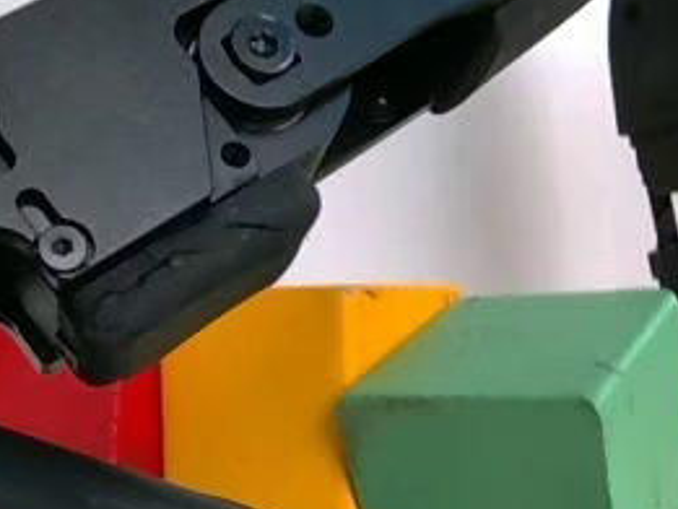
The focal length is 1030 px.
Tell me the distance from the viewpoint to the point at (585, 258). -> It's about 58.1 centimeters away.
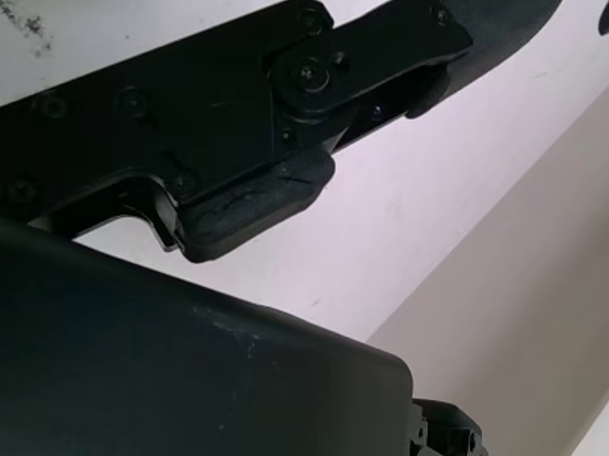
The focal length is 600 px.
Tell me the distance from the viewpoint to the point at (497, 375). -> It's about 90.1 centimeters away.
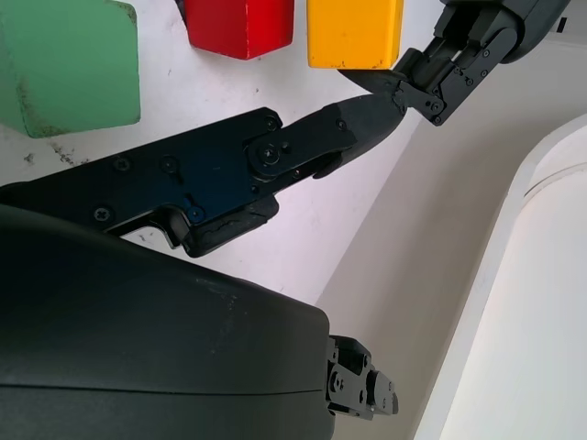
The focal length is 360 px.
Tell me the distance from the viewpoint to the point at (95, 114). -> It's about 14.0 centimeters away.
